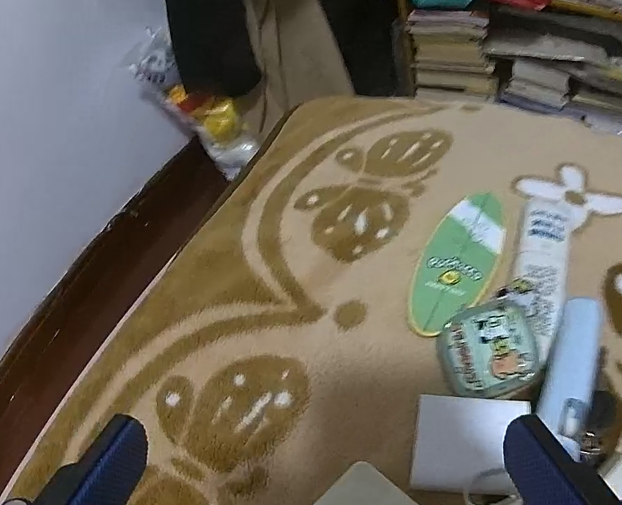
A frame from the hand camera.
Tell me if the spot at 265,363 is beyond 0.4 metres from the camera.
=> no
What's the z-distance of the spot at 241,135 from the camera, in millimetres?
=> 1100 millimetres
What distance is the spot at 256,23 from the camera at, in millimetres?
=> 911 millimetres
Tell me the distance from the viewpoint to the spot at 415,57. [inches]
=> 38.7 inches
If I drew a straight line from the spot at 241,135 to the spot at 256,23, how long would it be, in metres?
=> 0.309 metres
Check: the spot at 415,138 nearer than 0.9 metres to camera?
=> yes
